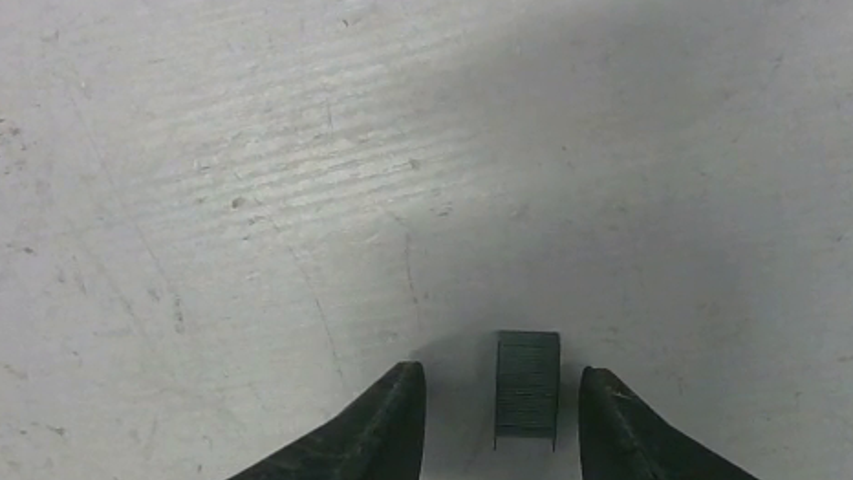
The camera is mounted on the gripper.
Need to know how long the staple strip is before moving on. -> 2.3 cm
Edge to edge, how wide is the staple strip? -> 1.3 cm
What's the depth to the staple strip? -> 15.1 cm
